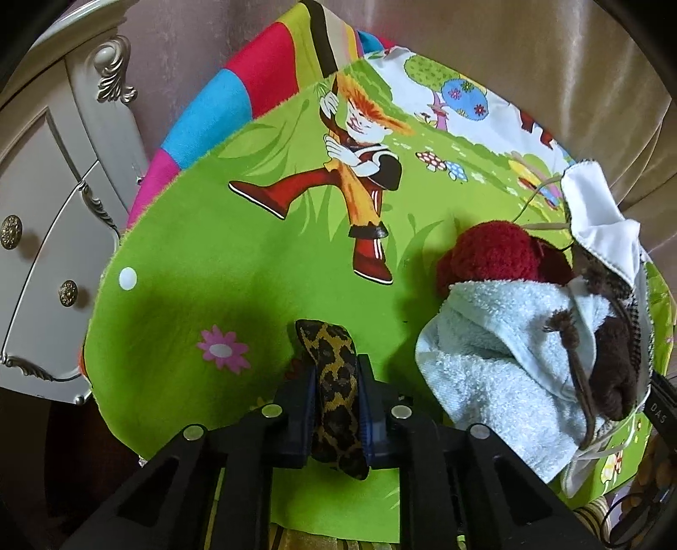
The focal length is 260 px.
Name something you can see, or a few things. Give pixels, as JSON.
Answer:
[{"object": "white cabinet", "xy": [50, 237]}]

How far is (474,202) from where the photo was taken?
0.227 meters

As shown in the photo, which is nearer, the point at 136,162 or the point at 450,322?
the point at 450,322

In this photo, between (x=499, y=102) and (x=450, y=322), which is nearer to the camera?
(x=450, y=322)

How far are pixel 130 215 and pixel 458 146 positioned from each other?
363 millimetres

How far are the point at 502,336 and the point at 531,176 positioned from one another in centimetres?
41.0

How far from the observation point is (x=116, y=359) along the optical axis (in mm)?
83

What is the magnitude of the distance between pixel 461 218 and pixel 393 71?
33.4 centimetres

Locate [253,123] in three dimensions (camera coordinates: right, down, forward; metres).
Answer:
(-0.052, -0.109, 0.137)

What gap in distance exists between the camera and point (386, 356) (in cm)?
14.3

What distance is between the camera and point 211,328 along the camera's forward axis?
0.105 meters

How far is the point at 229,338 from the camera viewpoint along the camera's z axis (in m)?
0.108

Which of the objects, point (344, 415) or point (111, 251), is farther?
point (111, 251)

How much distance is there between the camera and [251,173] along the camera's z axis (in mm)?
143

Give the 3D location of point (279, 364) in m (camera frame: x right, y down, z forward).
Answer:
(-0.026, 0.034, 0.118)

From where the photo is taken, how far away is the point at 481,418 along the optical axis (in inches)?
3.30

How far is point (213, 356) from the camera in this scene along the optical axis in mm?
101

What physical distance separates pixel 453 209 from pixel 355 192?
0.310ft
